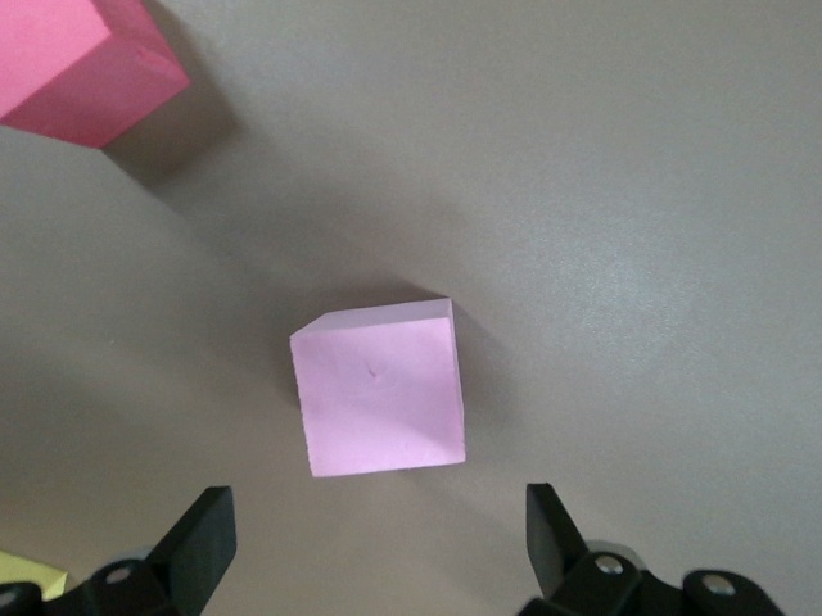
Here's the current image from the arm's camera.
Turned a quarter turn counterclockwise, would the pink block at (378, 371) sit above the yellow block at (35, 571) in the picture? yes
Which side of the yellow block at (35, 571) is the pink block at (378, 371) not on, right or left? left
